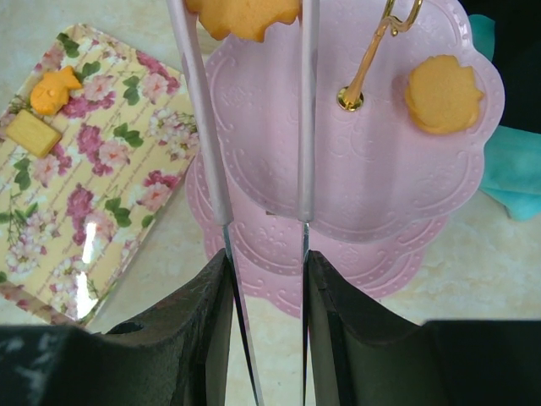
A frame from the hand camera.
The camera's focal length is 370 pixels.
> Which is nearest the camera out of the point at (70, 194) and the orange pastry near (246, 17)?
The orange pastry near (246, 17), by the look of it.
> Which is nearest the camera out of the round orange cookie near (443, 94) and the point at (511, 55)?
The round orange cookie near (443, 94), by the look of it.
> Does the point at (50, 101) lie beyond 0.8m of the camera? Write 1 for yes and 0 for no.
0
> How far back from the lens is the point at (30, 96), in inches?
Looks like 16.7in.
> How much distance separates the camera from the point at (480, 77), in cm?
About 18.9cm from the camera.
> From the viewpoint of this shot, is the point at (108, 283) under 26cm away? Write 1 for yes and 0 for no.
0
